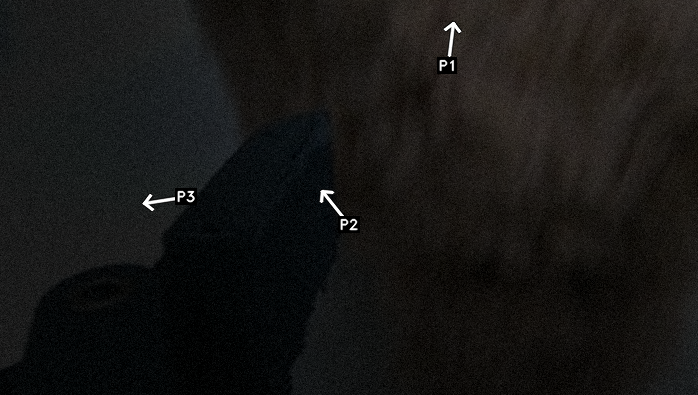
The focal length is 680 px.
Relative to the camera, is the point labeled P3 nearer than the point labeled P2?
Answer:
No.
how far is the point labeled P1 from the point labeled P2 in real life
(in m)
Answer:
0.029 metres.
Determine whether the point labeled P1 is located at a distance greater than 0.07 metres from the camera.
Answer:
Yes.
